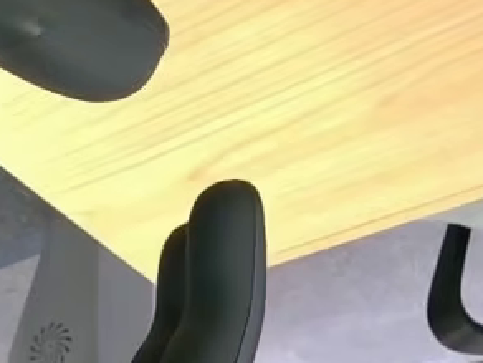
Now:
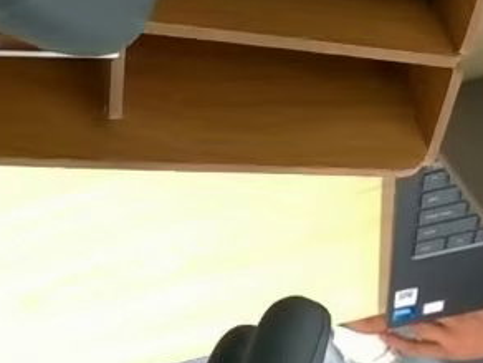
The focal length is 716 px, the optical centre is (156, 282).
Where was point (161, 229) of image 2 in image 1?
[345, 65]
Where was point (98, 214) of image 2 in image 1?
[269, 54]
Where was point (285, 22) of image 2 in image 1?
out of view
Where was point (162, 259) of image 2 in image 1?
[348, 105]
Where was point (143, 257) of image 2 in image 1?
[324, 105]
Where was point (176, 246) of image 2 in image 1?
[364, 85]
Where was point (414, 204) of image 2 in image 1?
out of view
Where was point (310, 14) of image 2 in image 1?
out of view
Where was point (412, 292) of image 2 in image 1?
out of view
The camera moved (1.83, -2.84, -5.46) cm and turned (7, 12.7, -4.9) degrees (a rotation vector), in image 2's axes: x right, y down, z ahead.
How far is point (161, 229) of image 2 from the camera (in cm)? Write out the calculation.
In image 1: (345, 65)
Lens distortion: small
Without the rotation = (345, 65) rotated by (-7, -12.7, 4.9) degrees = (192, 173)
Shift in y = 173 - 229 = -56 px
Pixels from centre = 173 - 282 = -109 px
Depth = (focal length · move down - pixels from centre · move ahead) / shift = (716 · (-2.84) - (-109) · (-5.46)) / (-56) = (-2033.44 - 595.14) / (-56) = -2628.58 / (-56) = 46.9 cm
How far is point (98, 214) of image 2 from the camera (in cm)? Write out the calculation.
In image 1: (269, 54)
Lens distortion: small
Without the rotation = (269, 54) rotated by (-7, -12.7, 4.9) degrees = (123, 153)
Shift in y = 153 - 214 = -61 px
Pixels from centre = 153 - 282 = -129 px
Depth = (focal length · move down - pixels from centre · move ahead) / shift = (716 · (-2.84) - (-129) · (-5.46)) / (-61) = (-2033.44 - 704.34) / (-61) = -2737.78 / (-61) = 44.9 cm
